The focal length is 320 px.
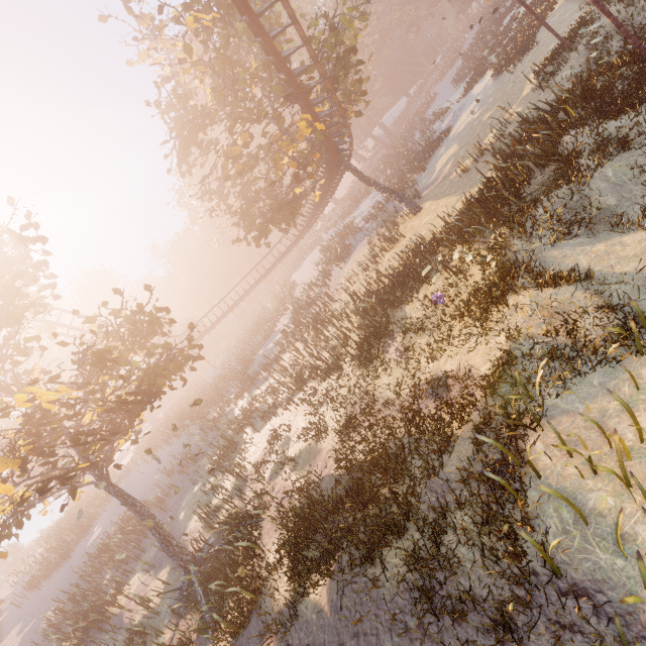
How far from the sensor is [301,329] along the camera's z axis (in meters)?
26.4

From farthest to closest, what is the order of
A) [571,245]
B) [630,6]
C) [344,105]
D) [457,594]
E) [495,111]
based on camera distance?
1. [344,105]
2. [495,111]
3. [630,6]
4. [571,245]
5. [457,594]

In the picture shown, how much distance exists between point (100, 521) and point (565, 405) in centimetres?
3902

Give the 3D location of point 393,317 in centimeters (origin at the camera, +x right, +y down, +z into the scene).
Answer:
(344, -27, 1583)

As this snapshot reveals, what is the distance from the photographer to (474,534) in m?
6.34

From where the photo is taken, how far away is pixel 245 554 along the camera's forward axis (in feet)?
39.5

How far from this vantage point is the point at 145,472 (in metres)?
31.0

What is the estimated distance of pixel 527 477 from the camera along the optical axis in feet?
20.8

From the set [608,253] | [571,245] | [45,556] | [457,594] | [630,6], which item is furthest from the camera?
[45,556]

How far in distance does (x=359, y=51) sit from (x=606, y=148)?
67.4 meters

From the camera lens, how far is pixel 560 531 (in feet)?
17.6

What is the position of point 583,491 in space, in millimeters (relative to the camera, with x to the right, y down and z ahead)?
(4509, 2904, 5582)

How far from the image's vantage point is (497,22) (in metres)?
39.0

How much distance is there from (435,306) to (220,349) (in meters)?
50.0

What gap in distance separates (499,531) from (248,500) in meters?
11.8

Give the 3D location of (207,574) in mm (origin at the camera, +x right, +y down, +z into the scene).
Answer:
(-4562, 9941, 12750)

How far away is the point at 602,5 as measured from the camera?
33.3 ft

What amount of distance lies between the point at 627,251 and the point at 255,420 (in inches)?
756

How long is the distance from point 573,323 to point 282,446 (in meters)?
12.8

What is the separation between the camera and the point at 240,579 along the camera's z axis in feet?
35.9

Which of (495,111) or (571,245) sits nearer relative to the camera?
(571,245)

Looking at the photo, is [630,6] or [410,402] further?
[630,6]

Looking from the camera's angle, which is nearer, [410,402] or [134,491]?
[410,402]
